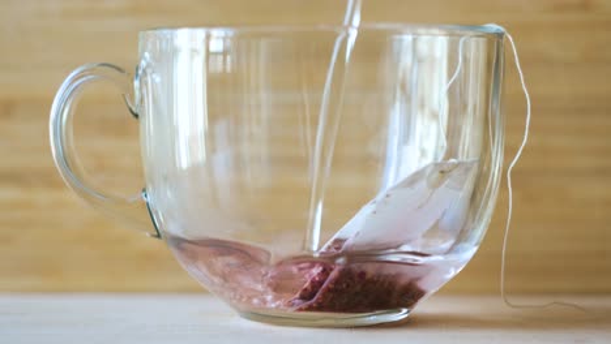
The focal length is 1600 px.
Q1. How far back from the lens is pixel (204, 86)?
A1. 18 inches

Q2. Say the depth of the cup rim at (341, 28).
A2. 18 inches

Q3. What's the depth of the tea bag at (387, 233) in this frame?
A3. 18 inches

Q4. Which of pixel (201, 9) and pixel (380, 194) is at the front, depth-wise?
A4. pixel (380, 194)

